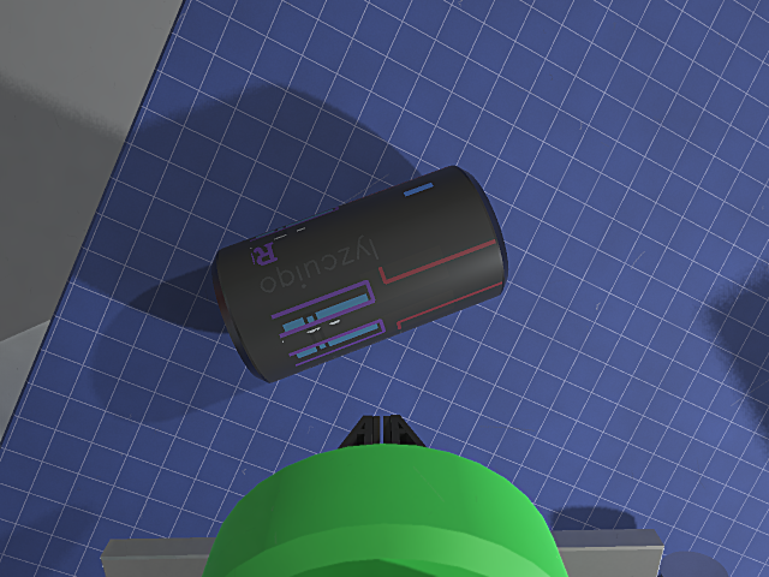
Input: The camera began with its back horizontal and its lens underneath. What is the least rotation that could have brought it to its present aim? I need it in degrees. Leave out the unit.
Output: 12
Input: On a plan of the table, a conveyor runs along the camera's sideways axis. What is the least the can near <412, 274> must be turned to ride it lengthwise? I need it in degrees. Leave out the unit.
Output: 20
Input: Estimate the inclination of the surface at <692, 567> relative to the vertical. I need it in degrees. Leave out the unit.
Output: 0
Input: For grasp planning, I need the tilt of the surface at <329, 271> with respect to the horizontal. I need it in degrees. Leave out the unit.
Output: 18
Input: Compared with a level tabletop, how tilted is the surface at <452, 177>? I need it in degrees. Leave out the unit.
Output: 61
